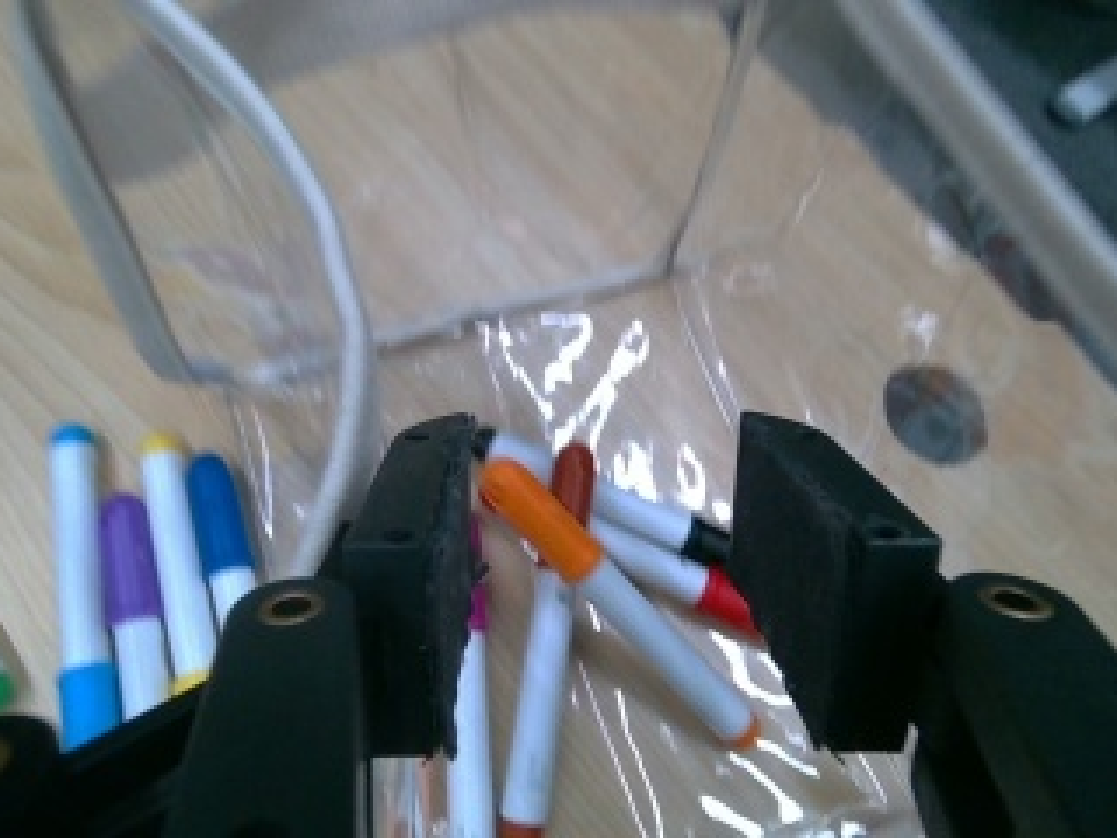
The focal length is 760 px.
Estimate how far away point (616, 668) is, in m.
0.277
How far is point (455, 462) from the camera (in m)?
0.091
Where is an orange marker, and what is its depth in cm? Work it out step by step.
Pixel: (511, 494)
Endpoints: (487, 465), (756, 739)
Size in pixels = sqrt((756 - 487)^2 + (739 - 465)^2) = 384 px
Actual size ≈ 13.6 cm
Distance from the camera = focal length * actual size / size in pixels = 760 * 13.6 / 384 = 26.9 cm
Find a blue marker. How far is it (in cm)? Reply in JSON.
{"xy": [225, 549], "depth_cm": 26.3}
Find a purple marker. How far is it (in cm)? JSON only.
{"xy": [130, 591], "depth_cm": 25.4}
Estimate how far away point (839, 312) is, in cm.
35.2
